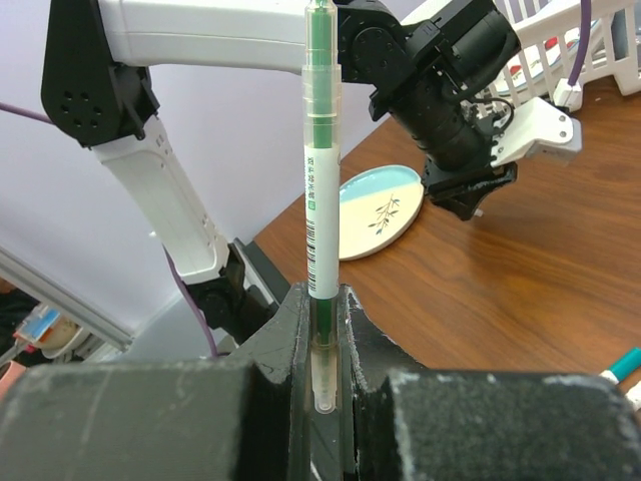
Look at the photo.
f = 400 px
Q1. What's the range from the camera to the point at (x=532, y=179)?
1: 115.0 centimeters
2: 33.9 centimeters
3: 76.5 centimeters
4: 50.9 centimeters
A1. 4: 50.9 centimeters

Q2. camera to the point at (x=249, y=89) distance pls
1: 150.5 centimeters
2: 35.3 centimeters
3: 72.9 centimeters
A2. 3: 72.9 centimeters

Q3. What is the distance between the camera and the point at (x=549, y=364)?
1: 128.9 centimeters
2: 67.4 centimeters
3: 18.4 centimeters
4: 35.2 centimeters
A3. 4: 35.2 centimeters

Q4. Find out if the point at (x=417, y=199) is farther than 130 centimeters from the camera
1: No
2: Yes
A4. 1: No

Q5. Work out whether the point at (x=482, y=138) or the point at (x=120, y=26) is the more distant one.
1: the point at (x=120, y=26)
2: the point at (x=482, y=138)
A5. 2: the point at (x=482, y=138)

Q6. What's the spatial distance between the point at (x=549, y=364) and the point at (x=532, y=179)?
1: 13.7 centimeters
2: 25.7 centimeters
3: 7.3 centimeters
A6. 2: 25.7 centimeters

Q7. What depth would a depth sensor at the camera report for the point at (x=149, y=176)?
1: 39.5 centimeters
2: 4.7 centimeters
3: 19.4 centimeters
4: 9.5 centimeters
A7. 1: 39.5 centimeters

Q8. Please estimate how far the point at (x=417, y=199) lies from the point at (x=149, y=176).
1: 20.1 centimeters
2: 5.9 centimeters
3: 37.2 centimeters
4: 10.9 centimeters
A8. 3: 37.2 centimeters

